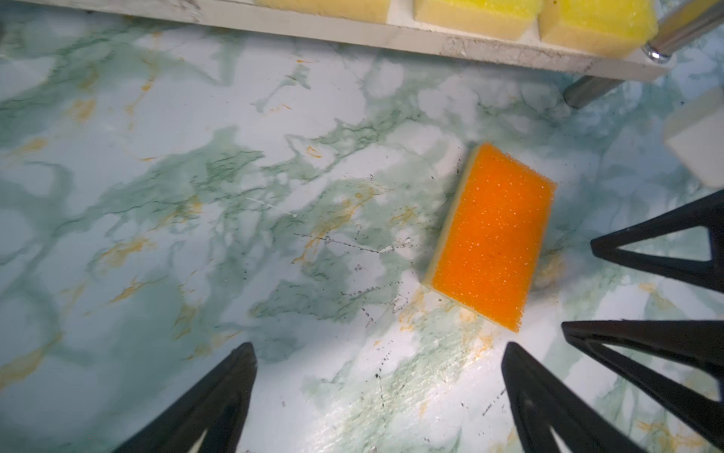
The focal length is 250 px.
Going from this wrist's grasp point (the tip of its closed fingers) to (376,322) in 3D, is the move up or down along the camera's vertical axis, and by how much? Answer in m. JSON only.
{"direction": "down", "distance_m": 0.022}

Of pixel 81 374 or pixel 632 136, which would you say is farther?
pixel 632 136

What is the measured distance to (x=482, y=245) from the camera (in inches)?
7.21

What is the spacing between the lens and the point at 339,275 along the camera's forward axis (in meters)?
0.18

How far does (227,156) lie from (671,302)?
38.9 centimetres

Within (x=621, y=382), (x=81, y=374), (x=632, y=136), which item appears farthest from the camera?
(x=632, y=136)

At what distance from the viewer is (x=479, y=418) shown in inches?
6.94

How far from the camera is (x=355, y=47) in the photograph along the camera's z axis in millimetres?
214

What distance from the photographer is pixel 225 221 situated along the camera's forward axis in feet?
0.55

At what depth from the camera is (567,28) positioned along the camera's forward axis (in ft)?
0.51

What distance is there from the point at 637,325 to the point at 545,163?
14.3cm

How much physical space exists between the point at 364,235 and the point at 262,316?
82mm

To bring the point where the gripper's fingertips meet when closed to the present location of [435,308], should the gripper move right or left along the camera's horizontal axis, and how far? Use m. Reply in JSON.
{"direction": "right", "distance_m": 0.043}

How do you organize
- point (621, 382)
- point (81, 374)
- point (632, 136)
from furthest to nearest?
point (632, 136) → point (621, 382) → point (81, 374)

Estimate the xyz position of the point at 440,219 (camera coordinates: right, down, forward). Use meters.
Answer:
(0.050, 0.007, 0.201)

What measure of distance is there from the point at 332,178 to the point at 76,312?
16.3cm

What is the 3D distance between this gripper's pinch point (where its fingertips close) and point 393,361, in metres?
0.09

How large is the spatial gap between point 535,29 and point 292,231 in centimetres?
20.3

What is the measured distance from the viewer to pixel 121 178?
0.16 meters

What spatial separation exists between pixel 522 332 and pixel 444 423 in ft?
0.28

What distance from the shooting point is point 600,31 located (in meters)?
0.15

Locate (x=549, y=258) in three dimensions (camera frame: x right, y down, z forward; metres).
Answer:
(0.144, 0.039, 0.214)

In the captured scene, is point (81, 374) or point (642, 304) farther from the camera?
point (642, 304)

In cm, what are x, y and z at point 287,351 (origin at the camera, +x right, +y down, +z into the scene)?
(-5.7, 8.4, 16.1)

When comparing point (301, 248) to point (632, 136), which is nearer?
point (301, 248)

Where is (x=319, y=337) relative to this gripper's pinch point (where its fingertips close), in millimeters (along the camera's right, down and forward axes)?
(-37, 27, 72)

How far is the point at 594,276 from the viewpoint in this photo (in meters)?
0.22
